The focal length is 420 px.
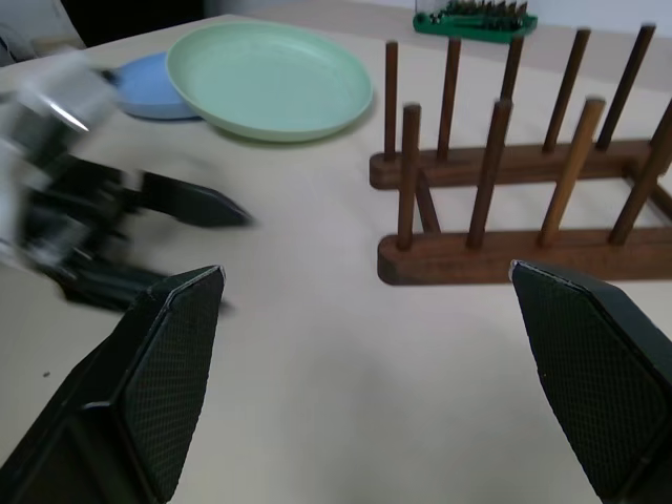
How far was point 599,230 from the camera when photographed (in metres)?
0.224

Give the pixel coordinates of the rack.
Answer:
[503,201]

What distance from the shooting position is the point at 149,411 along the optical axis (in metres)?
0.063

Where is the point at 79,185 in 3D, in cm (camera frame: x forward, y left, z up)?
(19.8, 12.1, 3.2)

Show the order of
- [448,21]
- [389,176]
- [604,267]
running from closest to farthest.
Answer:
[604,267]
[389,176]
[448,21]

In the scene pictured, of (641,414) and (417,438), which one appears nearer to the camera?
(641,414)

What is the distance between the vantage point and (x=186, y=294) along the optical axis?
0.259 ft

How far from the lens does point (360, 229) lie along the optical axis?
26.4cm

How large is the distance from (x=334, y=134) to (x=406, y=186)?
0.618ft

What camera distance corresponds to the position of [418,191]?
11.04 inches

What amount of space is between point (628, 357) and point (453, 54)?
23.1cm

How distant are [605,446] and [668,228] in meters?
0.210

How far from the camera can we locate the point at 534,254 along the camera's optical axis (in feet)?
0.704

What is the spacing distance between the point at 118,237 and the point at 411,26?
0.592 metres

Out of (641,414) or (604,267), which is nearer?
(641,414)

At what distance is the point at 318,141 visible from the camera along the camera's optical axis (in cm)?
35.9

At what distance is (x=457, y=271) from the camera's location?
218mm

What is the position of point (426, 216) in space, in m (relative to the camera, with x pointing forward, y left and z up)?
(0.257, -0.060, 0.022)
